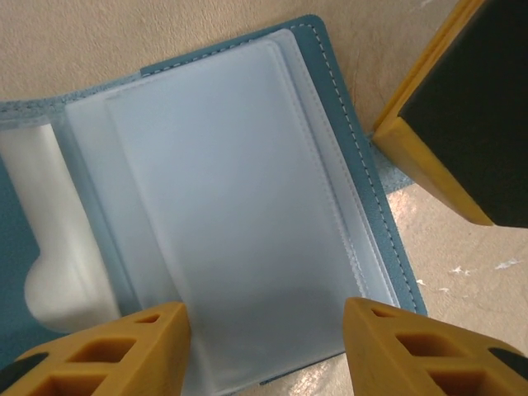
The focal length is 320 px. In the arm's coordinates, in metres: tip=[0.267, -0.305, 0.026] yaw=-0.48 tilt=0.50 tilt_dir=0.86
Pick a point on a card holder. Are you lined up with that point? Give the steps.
Card holder: at (248, 207)
Going straight down, the gripper lands at: (261, 308)
Offset right in the image: about -0.004 m
Offset up in the image: about 0.032 m
Image right, in the arm's axes = (cos(yaw), sin(yaw)) = (cos(-0.48), sin(-0.48)) = (0.887, -0.462)
Image up, in the arm's axes = (-sin(yaw), cos(yaw)) = (0.462, 0.887)
Move = offset right * image right + offset up * image up = -0.004 * (0.887, -0.462) + 0.032 * (0.462, 0.887) = (0.011, 0.030) m
New position = tip + move = (0.267, -0.305) + (0.011, 0.030) = (0.278, -0.275) m
Length of the move = sqrt(0.011^2 + 0.030^2) = 0.032 m
Lined up (within 0.02 m)? 0.032 >= 0.02, so no
